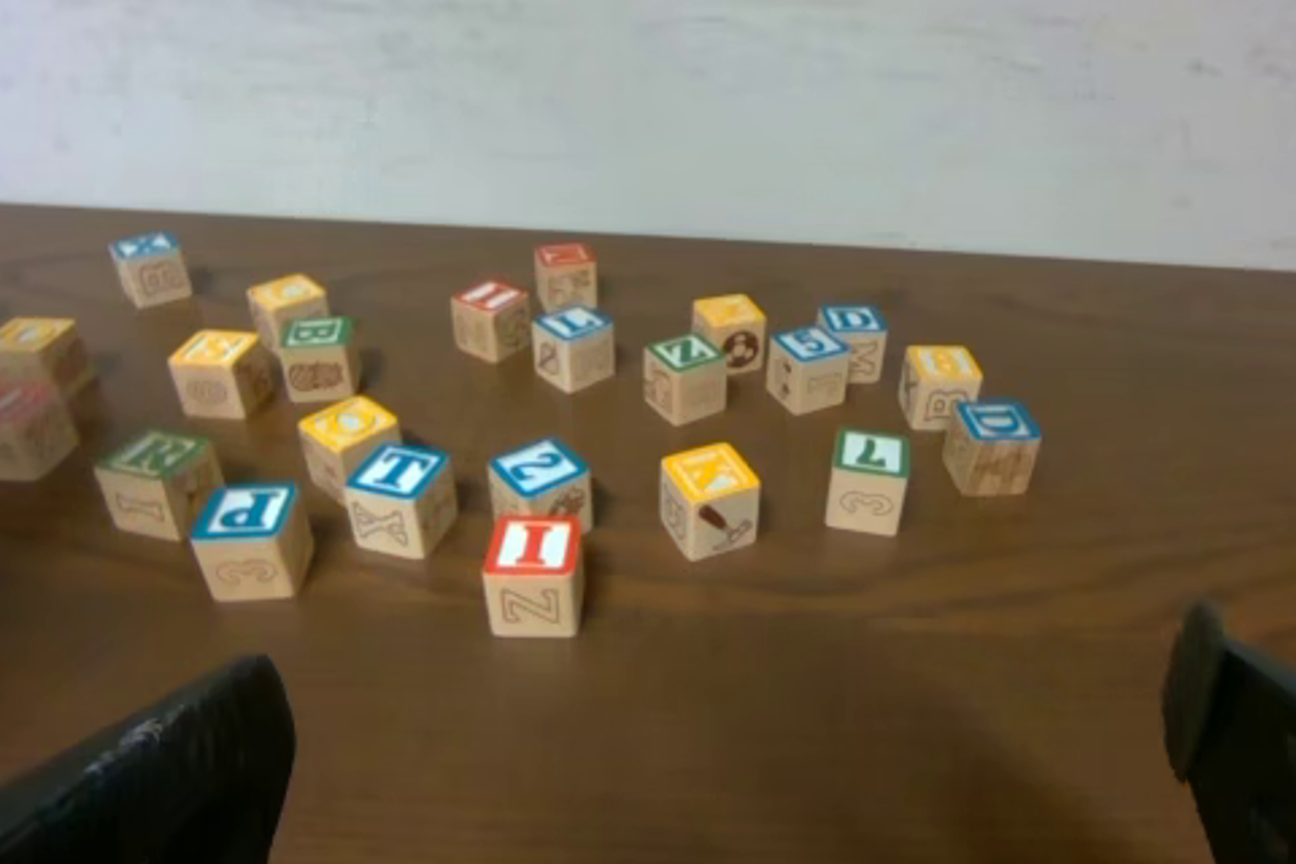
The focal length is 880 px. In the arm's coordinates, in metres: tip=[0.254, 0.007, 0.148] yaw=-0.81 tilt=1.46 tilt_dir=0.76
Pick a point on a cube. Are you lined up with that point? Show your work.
Cube: at (711, 490)
Spot straight below the gripper: below the picture
Gap right in the picture ≈ -0.001 m
Gap up in the picture ≈ 0.203 m
Picture right, in the arm's axes = (cos(yaw), sin(yaw)) = (cos(-0.81), sin(-0.81)) = (0.689, -0.724)
Picture up, in the arm's axes = (-sin(yaw), cos(yaw)) = (0.724, 0.689)
Move = gap right × picture right + gap up × picture up = -0.001 × (0.689, -0.724) + 0.203 × (0.724, 0.689) = (0.146, 0.141) m
Goal = tip + move = (0.254, 0.007) + (0.146, 0.141) = (0.400, 0.148) m
Length of the move = √(0.146² + 0.141²) = 0.203 m
Lined up (within 0.02 m)? 0.203 ≥ 0.02, so no
